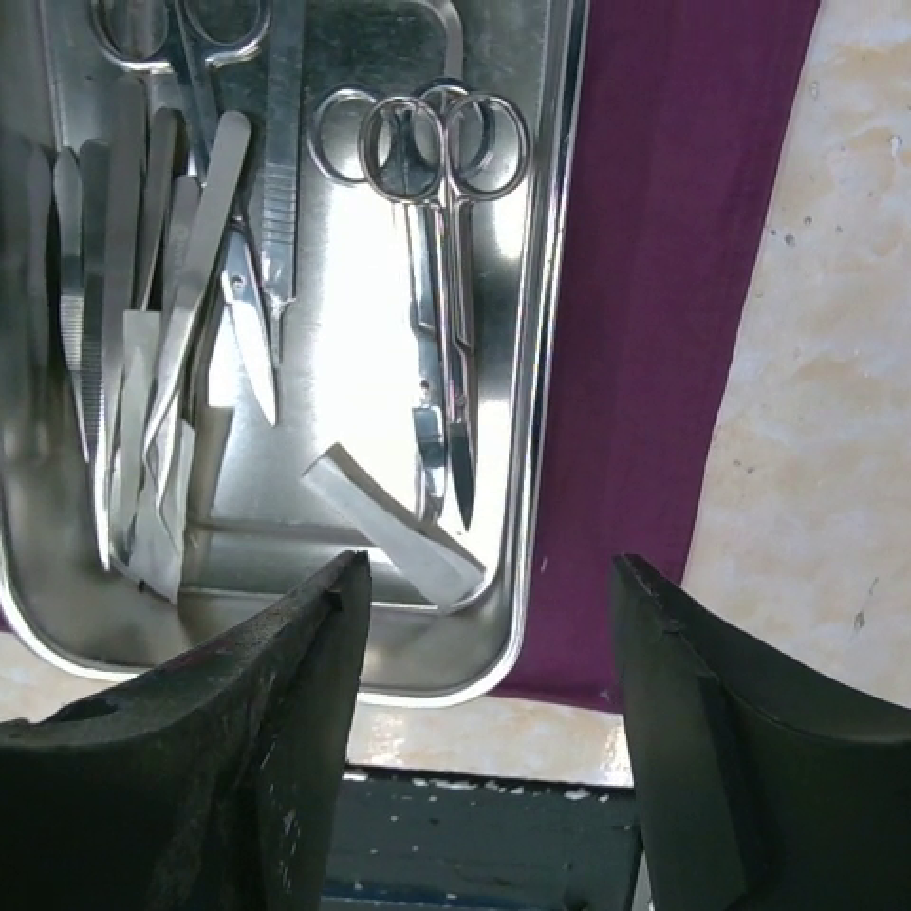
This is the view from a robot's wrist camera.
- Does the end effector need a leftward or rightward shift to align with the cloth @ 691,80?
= right
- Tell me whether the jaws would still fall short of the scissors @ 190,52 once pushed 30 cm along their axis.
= no
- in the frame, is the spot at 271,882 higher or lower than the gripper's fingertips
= lower
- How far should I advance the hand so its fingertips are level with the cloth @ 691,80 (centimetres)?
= 14.1
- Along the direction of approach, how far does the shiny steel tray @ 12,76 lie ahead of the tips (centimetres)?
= 13.3
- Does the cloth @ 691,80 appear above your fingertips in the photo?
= yes
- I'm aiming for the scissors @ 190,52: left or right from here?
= left
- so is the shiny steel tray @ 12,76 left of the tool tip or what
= yes
